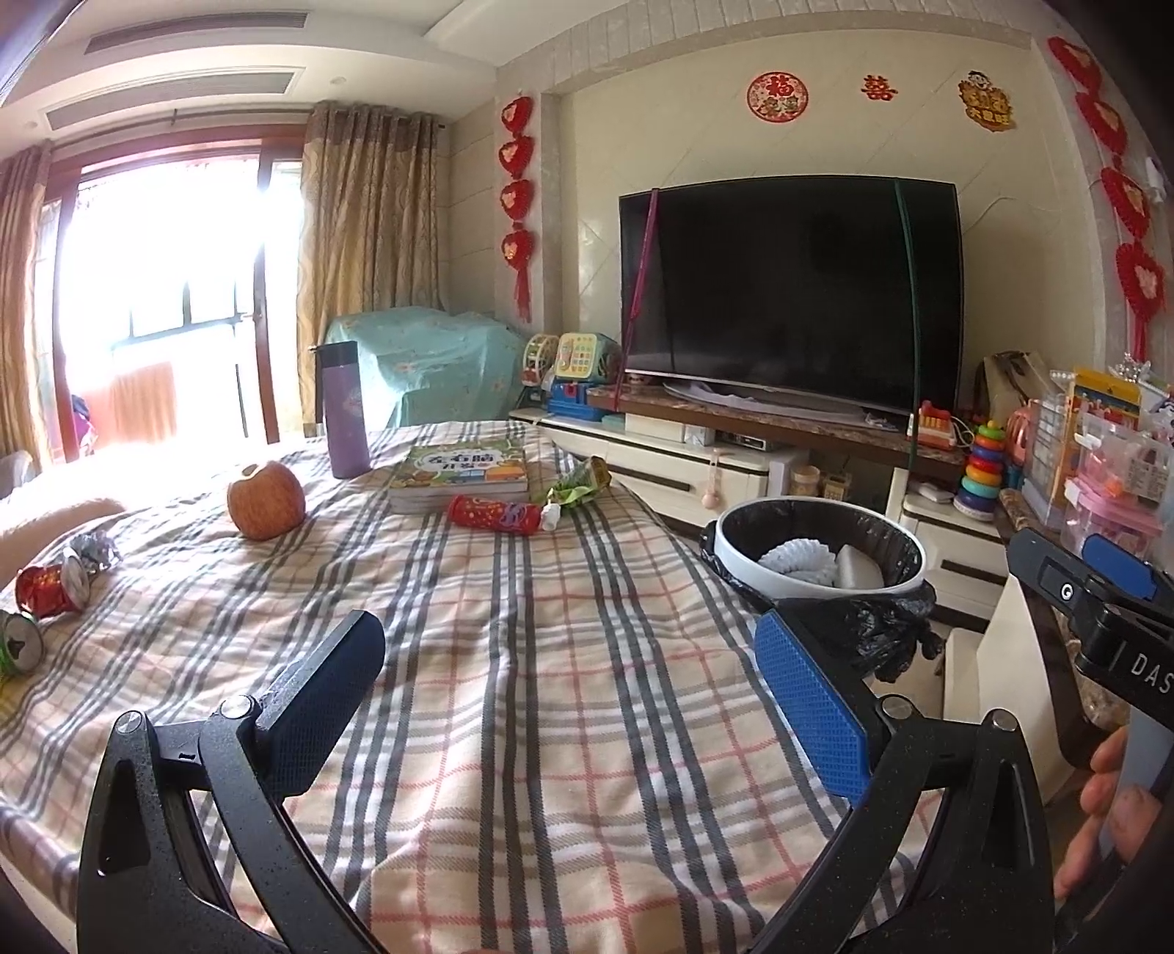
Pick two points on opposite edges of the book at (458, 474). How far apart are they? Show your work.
Physical size ≈ 16.5 cm
Edge pixels: (388, 482), (525, 467)
Apparent size = √((525 - 388)² + (482 - 467)²) = 138 px
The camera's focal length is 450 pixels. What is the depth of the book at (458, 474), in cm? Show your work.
Distance from the camera = focal length · physical size / apparent size = 450 · 16.5 / 138 = 53.8 cm
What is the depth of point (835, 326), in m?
1.106
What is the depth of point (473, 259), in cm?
251.2
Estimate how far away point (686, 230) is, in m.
1.357
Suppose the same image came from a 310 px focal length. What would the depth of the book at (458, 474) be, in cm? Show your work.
Distance from the camera = focal length · physical size / apparent size = 310 · 16.5 / 138 = 37.1 cm
